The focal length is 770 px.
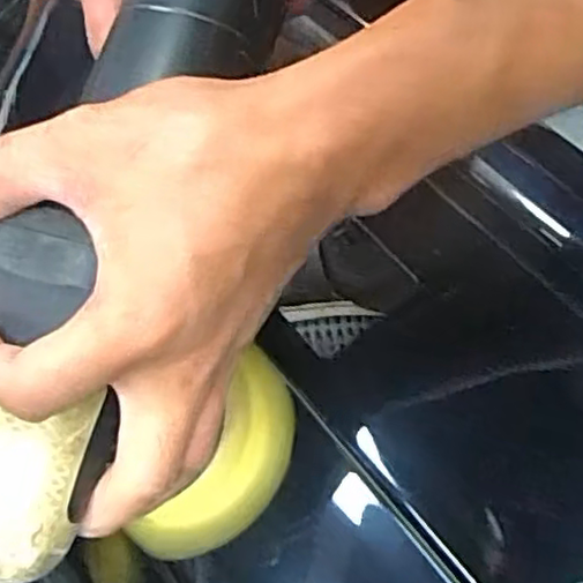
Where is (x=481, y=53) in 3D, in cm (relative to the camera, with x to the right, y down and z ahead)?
(5.5, -6.9, 22.3)

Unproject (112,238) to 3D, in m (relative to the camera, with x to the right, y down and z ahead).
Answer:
(-0.052, -0.016, 0.223)

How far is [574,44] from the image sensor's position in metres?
0.23

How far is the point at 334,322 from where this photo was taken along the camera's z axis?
35.2 centimetres

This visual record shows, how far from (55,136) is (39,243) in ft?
0.13

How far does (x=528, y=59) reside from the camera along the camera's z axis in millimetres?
226

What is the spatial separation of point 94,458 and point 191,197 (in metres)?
0.10

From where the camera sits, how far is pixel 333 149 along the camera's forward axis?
22.6 centimetres

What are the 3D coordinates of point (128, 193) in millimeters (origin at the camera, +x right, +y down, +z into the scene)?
(-47, -29, 222)

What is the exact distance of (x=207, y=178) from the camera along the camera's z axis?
0.726 feet

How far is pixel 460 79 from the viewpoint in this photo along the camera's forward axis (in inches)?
8.82

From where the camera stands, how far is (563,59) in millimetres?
229

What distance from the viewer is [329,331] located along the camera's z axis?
1.161ft

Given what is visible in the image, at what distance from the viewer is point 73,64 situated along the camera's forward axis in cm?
61.6

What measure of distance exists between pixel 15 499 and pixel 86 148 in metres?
0.11

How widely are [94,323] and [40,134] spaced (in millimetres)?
63
